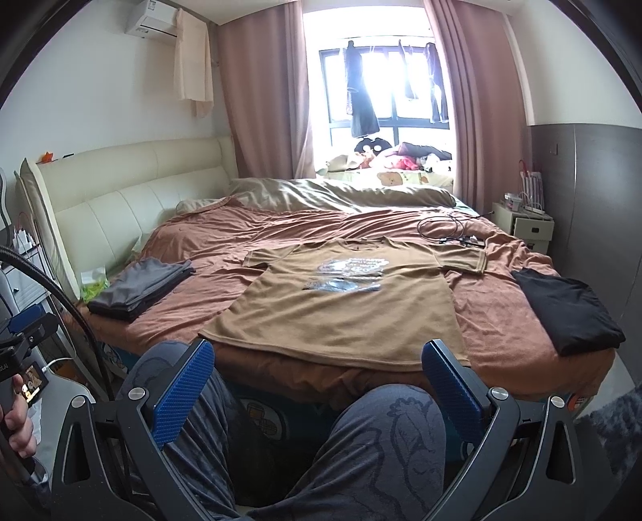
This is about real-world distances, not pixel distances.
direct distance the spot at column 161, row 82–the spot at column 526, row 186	2.76 m
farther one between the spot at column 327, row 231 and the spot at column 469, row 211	the spot at column 469, row 211
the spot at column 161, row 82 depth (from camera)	1.11 m
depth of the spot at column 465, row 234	0.92 m
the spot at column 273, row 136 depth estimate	1.87 m
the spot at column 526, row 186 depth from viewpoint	1.36 m
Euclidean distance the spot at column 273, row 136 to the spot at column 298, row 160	0.33 m
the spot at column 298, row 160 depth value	1.87 m
